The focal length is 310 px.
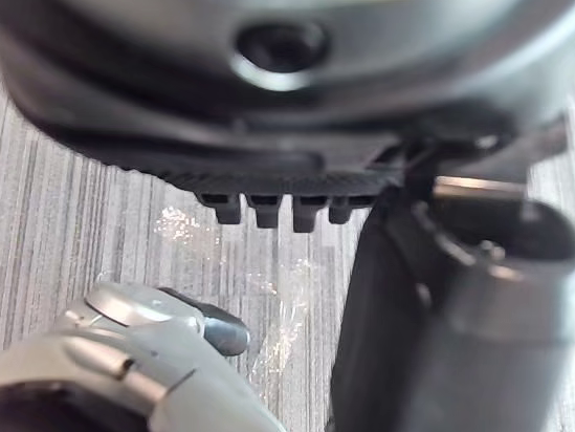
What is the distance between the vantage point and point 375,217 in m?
0.058

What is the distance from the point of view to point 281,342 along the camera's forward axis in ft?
1.765

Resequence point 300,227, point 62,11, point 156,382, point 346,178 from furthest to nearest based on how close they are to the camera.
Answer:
1. point 300,227
2. point 156,382
3. point 346,178
4. point 62,11

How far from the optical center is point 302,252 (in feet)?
1.894

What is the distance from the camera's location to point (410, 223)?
50mm

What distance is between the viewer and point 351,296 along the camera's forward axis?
62mm

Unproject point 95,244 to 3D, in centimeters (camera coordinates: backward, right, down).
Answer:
(-54.8, -33.5, 5.1)

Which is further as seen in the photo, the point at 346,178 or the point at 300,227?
the point at 300,227

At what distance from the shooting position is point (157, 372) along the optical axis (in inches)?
4.53

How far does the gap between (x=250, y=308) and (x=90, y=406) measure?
18.44 inches

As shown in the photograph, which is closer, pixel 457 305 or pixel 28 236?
pixel 457 305

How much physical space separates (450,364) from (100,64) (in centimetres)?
6.5

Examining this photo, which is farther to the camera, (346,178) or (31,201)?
(31,201)

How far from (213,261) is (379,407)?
1.747 ft

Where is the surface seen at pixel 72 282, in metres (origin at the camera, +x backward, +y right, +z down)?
(-0.529, -0.366, 0.114)

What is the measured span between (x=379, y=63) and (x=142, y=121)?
0.119ft

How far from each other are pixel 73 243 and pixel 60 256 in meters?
0.031

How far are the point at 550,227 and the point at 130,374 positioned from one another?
0.129 metres

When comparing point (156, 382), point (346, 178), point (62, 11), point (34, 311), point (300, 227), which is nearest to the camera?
point (62, 11)

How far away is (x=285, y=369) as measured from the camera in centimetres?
52.7

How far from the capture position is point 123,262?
0.541 m

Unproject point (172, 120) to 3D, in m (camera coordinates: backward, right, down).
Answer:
(-0.051, -0.018, -0.015)

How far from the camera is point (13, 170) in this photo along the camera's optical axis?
0.586 meters
